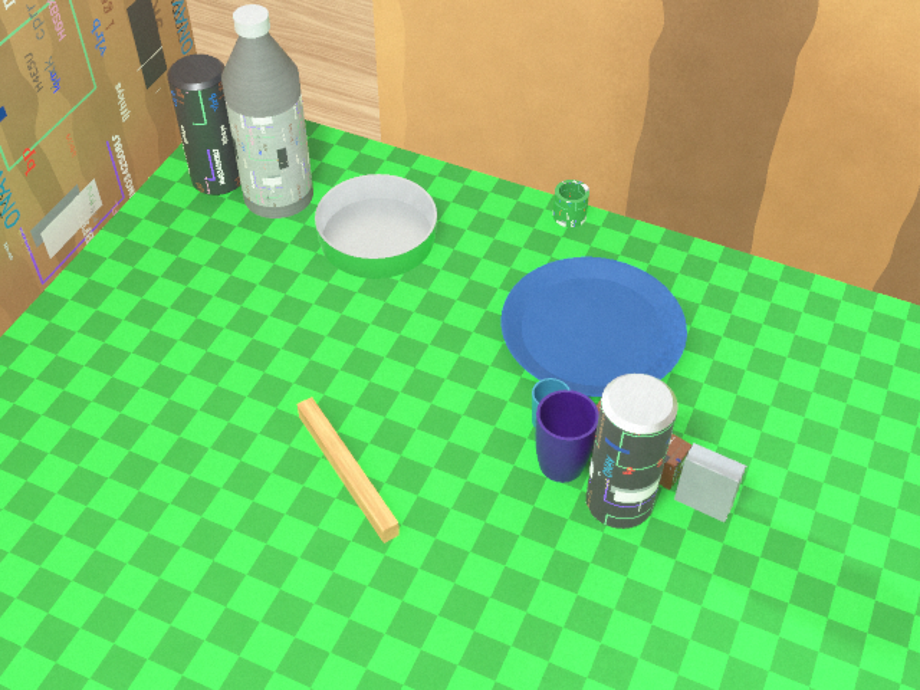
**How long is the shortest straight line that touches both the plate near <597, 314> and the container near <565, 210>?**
5.1 cm

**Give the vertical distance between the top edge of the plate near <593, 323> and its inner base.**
0.9 cm

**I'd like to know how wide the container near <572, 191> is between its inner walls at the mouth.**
2.5 cm

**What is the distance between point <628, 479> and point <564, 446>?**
6.0 cm

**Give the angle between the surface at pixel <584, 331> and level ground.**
0°

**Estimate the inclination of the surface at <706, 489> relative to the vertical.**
0°

